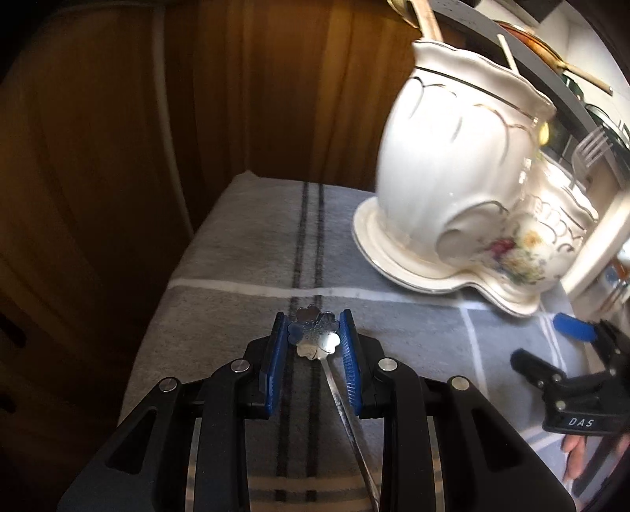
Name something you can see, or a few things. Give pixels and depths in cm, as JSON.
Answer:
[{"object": "utensil", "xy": [315, 336], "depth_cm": 12.4}, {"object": "cloth", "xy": [236, 252], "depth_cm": 16.9}, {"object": "ceramic holder", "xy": [456, 165], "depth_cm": 8.7}]

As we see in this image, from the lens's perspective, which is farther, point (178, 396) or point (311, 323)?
point (311, 323)

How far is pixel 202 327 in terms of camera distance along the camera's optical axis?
0.129 m

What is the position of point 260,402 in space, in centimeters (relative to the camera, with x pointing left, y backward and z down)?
(1.7, -6.6, 4.5)

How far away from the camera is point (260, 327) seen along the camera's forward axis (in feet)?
0.442

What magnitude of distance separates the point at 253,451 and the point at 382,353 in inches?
3.16

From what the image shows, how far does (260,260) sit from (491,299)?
0.567 ft

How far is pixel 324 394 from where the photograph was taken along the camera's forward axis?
11.4 cm

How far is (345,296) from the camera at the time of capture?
0.513 ft

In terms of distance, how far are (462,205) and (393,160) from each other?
0.139 feet

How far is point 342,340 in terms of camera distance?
0.107 m

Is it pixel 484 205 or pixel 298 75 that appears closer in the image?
pixel 484 205

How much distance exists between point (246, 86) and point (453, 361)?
0.408 metres

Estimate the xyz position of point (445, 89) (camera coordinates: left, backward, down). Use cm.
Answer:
(-5.7, -7.5, -7.5)

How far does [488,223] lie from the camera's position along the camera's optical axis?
98 mm

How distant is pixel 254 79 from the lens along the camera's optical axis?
27.7 centimetres

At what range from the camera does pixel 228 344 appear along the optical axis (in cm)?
12.5

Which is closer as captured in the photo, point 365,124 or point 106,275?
point 106,275
